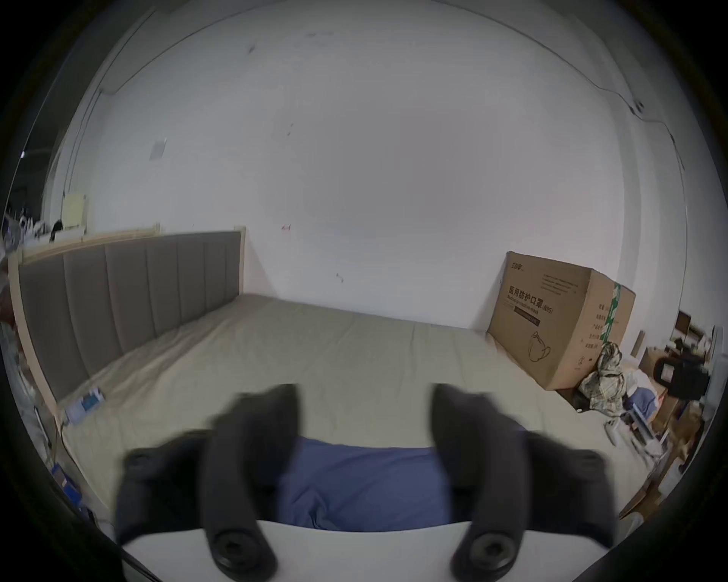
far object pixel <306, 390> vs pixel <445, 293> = pixel <445, 293>
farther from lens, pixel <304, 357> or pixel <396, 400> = pixel <304, 357>
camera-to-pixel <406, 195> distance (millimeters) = 1023
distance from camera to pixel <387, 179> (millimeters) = 1008
